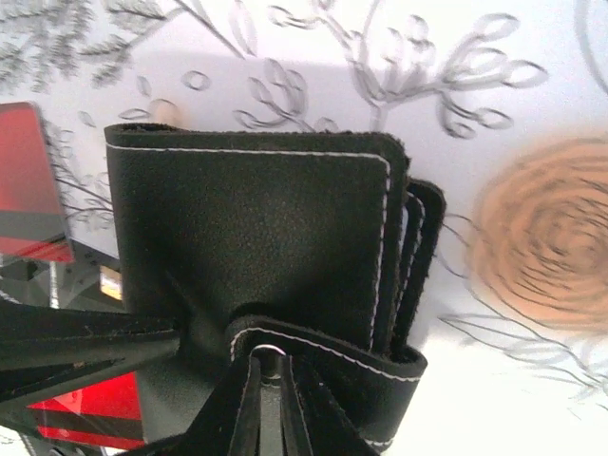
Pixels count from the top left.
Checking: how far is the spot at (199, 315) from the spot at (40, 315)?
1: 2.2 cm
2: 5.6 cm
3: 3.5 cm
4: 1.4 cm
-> 3
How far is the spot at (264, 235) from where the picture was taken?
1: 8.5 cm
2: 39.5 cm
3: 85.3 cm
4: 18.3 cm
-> 1
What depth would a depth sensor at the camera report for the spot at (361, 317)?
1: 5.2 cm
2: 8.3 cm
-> 2
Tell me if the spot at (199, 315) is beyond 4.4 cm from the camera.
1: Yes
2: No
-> 1
